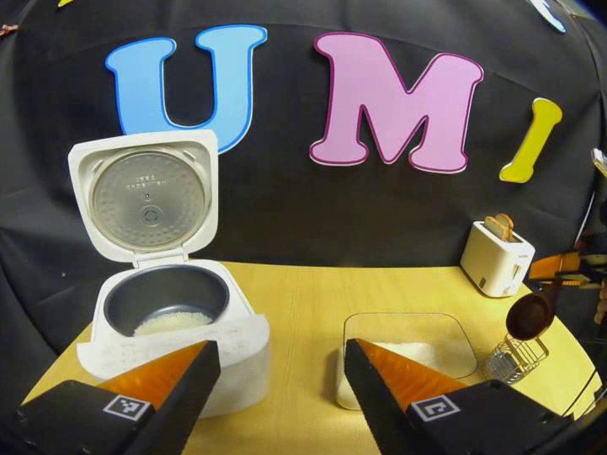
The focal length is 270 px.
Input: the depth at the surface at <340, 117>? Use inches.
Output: 18.4 in
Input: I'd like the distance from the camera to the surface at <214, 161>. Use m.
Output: 0.404 m
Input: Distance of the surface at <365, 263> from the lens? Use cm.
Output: 71.5 cm
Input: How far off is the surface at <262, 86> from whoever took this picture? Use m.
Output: 0.427 m
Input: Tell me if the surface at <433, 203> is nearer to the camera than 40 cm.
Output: No
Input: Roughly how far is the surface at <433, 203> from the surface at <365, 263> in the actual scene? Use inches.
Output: 10.1 in
